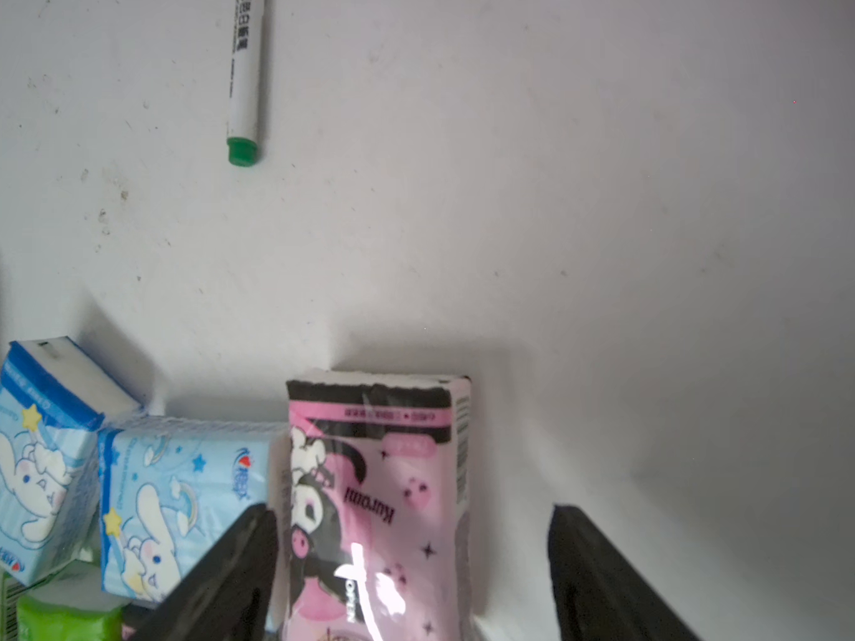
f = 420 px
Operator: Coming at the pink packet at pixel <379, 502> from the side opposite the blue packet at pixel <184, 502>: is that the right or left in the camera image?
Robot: Right
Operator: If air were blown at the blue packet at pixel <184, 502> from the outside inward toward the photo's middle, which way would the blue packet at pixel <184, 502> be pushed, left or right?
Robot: Right
